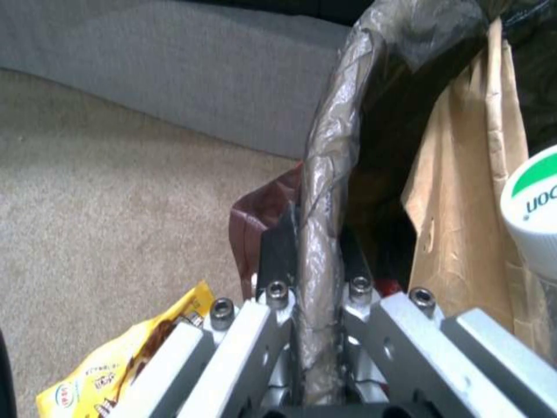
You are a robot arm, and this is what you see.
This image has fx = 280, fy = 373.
The distance from the camera to pixel (371, 58) is 5 in.
Pixel (398, 42) lies at roughly 5 in from the camera.
From the viewpoint of this photo, pixel (377, 24) is 5 in away.
